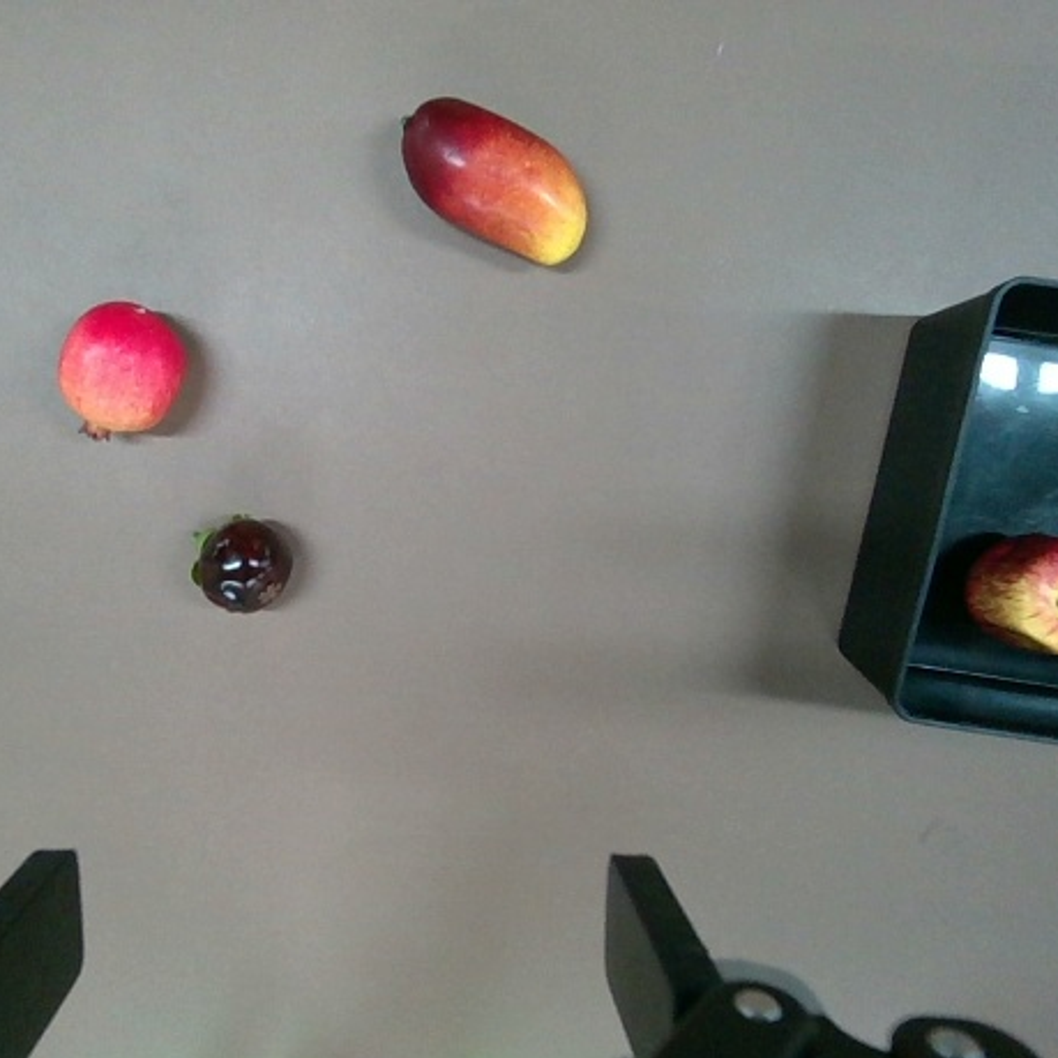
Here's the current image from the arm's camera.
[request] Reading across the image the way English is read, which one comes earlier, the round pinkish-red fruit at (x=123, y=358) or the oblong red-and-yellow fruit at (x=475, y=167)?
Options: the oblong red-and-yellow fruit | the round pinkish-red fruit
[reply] the round pinkish-red fruit
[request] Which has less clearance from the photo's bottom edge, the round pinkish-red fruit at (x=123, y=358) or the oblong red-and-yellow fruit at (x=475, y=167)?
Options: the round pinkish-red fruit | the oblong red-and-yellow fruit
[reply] the round pinkish-red fruit
